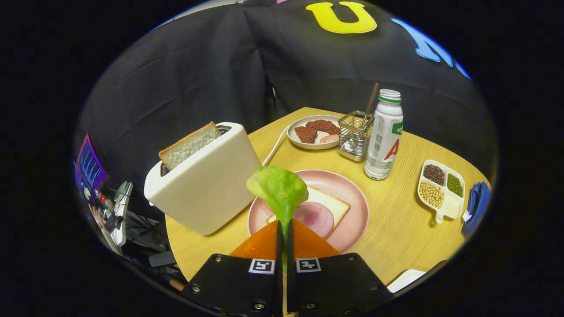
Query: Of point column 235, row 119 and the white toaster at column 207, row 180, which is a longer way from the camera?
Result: point column 235, row 119
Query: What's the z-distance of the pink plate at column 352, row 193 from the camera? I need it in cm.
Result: 23 cm
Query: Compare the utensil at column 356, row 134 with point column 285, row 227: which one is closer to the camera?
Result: point column 285, row 227
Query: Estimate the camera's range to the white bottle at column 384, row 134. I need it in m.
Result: 0.19 m
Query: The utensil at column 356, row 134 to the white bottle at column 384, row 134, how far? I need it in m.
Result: 0.10 m
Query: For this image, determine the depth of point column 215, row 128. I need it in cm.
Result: 24 cm
